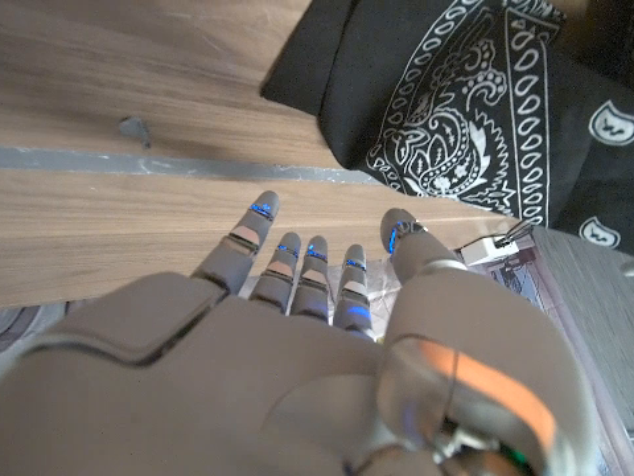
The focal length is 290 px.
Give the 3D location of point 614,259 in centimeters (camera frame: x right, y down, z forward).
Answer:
(153.4, 10.3, 135.3)

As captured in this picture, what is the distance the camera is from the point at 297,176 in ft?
0.83

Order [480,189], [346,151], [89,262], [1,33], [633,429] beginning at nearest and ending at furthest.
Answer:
[1,33]
[480,189]
[346,151]
[89,262]
[633,429]

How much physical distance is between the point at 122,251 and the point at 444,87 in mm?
303

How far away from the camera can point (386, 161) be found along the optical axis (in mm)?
190

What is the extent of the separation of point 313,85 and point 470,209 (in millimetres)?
385

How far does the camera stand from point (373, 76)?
0.559ft

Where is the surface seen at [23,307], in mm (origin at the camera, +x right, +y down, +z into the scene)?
(-334, 75, 374)

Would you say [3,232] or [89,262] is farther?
[89,262]

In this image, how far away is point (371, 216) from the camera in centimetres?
37.5

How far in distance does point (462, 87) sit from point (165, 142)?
0.17 metres

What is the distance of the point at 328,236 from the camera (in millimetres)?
396

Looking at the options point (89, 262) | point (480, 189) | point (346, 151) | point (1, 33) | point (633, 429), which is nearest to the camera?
point (1, 33)

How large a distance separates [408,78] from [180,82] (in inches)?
4.90

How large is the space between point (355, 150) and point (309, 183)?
68 millimetres

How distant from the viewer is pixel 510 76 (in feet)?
0.44

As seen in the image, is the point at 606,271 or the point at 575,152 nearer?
the point at 575,152

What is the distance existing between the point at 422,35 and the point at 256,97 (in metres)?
0.10

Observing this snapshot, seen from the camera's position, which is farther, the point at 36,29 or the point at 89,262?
the point at 89,262

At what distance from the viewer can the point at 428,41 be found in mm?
156

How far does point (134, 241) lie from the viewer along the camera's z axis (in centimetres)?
28.6

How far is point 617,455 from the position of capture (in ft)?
2.15

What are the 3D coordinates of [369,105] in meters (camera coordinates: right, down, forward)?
(0.034, -0.077, 0.186)
